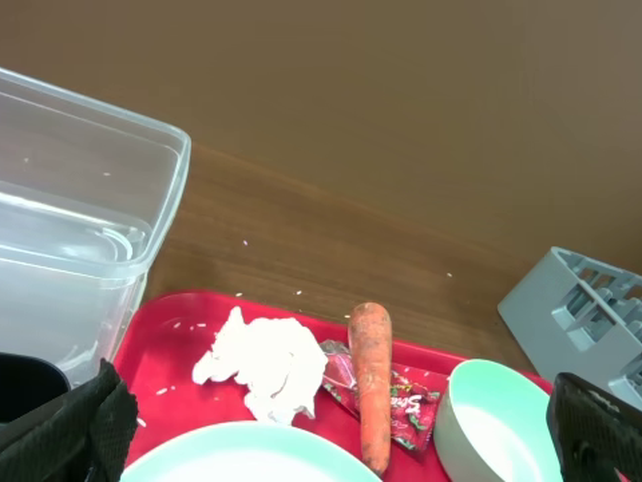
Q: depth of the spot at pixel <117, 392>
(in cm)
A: 9 centimeters
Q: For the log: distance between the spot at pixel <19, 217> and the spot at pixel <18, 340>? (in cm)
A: 12 centimeters
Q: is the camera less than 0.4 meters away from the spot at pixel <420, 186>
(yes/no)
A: No
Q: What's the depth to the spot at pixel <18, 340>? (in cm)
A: 26 centimeters
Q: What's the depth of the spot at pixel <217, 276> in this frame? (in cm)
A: 39 centimeters
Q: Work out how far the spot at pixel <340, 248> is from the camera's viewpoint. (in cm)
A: 51 centimeters
